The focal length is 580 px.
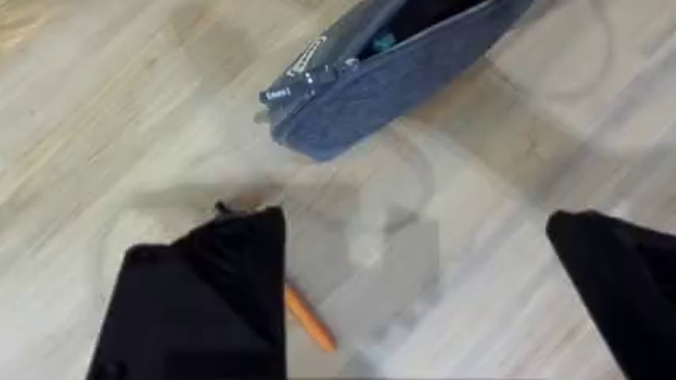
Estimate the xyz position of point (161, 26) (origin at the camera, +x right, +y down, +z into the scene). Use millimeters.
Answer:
(-145, -135, 463)

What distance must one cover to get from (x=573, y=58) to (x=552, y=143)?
0.079 m

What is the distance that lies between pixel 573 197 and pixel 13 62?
47.3cm

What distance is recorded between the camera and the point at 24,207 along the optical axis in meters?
0.432

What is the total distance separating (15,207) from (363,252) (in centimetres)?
27.7

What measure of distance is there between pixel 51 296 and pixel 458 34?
364mm

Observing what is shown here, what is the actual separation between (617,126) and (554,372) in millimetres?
215

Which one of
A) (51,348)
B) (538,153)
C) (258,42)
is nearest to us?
(51,348)

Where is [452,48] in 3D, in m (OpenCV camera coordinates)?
(0.084, -0.105, 0.435)

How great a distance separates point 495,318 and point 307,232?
0.550 feet

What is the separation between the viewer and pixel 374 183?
1.574 ft

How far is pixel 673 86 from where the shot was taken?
1.744 feet

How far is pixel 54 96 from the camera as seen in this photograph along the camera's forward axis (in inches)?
17.47

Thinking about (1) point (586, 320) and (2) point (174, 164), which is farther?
(1) point (586, 320)

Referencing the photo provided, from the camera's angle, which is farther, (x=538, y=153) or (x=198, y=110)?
(x=538, y=153)

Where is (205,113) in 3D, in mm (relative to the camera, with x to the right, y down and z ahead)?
(-107, -62, 462)

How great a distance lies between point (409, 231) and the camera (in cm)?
48.1

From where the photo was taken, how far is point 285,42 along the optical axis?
478 millimetres

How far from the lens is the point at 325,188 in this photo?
0.473m

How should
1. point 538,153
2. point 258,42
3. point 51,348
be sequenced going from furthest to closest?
point 538,153 > point 258,42 > point 51,348

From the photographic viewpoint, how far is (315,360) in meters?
0.459

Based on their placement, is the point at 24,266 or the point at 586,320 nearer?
the point at 24,266

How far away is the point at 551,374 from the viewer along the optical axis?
489 mm
